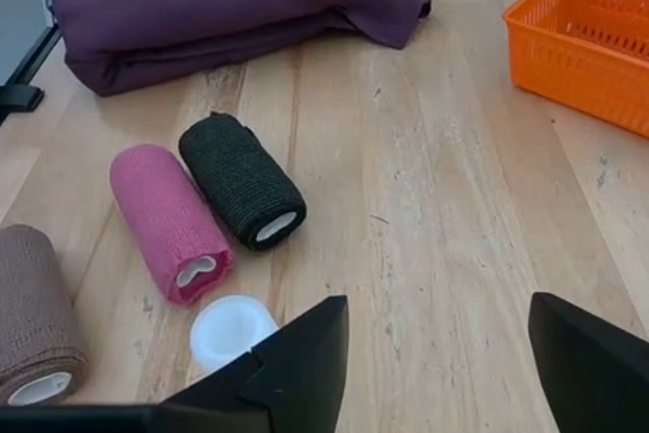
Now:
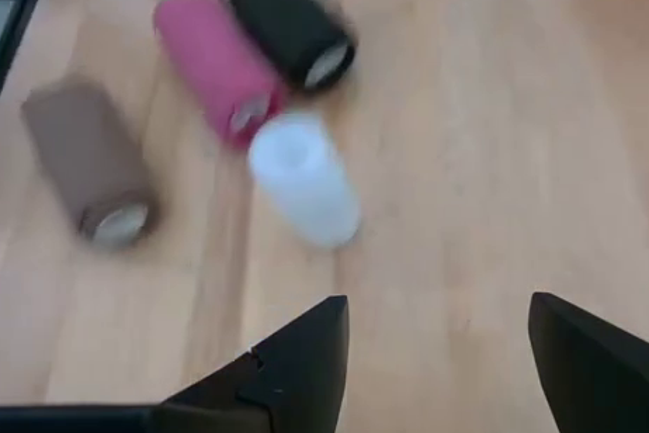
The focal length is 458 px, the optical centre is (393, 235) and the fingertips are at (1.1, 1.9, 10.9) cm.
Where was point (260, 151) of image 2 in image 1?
[202, 328]
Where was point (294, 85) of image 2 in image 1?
[243, 246]
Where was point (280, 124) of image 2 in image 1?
[226, 296]
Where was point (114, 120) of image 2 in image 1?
[50, 274]
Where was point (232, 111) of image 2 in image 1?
[178, 269]
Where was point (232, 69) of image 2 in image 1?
[183, 229]
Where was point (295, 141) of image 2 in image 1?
[239, 321]
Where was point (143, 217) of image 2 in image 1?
[66, 383]
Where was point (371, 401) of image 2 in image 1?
out of view
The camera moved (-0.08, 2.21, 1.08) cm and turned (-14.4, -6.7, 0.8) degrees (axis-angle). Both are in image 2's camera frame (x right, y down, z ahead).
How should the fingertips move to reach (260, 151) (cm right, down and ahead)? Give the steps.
Match in image 1: (202, 328)
Lens distortion: small
Corrected for the turn = (202, 328) rotated by (14.4, 6.7, -0.8) degrees = (266, 212)
Parallax in y = 212 - 151 = 61 px
Pixels from centre = 212 - 235 = -23 px
Depth = (focal length * move down - pixels from centre * move ahead) / parallax = (458 * 2.21 - (-23) * 1.08) / 61 = (1012.18 - (-24.84)) / 61 = 1037.02 / 61 = 17.0 cm
Right of the camera = (x - centre x) * depth / focal length = (260 - 393) * 17.0 / 458 = -4.9 cm
Down from the camera = (y - centre y) * depth / focal length = (151 - 235) * 17.0 / 458 = -3.1 cm
From the fingertips = (right, down, depth) - fingertips = (-4.9, -3.1, 17.0) - (1.1, 1.9, 10.9) = (-6.0, -5.0, 6.1) cm
Between the fingers? no
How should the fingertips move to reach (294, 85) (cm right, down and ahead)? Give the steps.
Match in image 1: (243, 246)
Lens distortion: small
Corrected for the turn = (243, 246) rotated by (14.4, 6.7, -0.8) degrees = (297, 132)
Parallax in y = 132 - 85 = 47 px
Pixels from centre = 132 - 235 = -103 px
Depth = (focal length * move down - pixels from centre * move ahead) / parallax = (458 * 2.21 - (-103) * 1.08) / 47 = (1012.18 - (-111.24)) / 47 = 1123.42 / 47 = 23.9 cm
Right of the camera = (x - centre x) * depth / focal length = (294 - 393) * 23.9 / 458 = -5.2 cm
Down from the camera = (y - centre y) * depth / focal length = (85 - 235) * 23.9 / 458 = -7.8 cm
From the fingertips = (right, down, depth) - fingertips = (-5.2, -7.8, 23.9) - (1.1, 1.9, 10.9) = (-6.3, -9.7, 13.0) cm
Between the fingers? no
